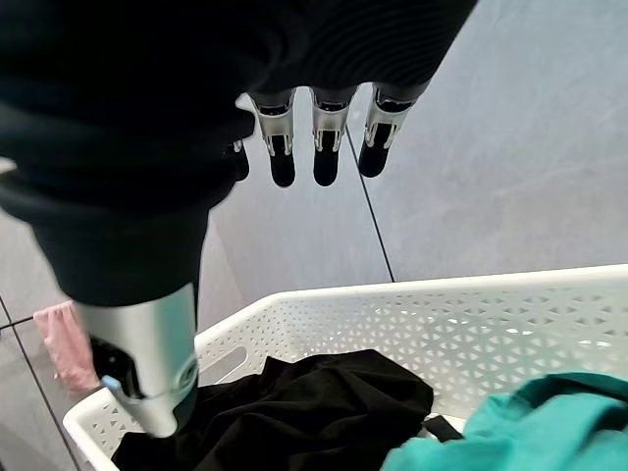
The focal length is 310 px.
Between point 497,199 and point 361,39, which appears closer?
point 361,39

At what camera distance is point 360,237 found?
66.5 cm

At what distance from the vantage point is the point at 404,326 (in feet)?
1.081

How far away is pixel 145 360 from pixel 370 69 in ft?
0.316

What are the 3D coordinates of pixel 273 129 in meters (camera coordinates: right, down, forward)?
(-0.013, -0.061, 0.156)

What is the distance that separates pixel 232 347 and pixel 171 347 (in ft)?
0.975

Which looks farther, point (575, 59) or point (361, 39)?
point (575, 59)

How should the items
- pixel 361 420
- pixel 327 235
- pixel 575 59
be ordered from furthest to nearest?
pixel 327 235
pixel 575 59
pixel 361 420

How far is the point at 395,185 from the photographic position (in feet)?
1.901

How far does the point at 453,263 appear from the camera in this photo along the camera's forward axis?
540 mm

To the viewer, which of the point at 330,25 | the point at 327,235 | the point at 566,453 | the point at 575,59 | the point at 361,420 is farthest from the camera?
the point at 327,235

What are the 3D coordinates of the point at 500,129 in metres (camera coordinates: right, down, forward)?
(0.283, -0.170, 0.437)

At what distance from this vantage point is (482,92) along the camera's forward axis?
1.424 feet

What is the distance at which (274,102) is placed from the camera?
0.135 meters

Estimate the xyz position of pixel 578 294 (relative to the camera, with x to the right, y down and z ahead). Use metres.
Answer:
(0.212, 0.034, 0.236)

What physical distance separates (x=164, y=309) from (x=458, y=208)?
1.760 ft

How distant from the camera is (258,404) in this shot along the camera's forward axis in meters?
0.240

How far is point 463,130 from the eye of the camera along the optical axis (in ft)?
1.547

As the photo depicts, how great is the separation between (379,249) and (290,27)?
0.605 m

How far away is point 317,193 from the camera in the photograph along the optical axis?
71.7 centimetres

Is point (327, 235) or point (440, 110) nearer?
point (440, 110)

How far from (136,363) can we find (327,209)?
649 mm

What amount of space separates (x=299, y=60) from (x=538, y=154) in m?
0.470
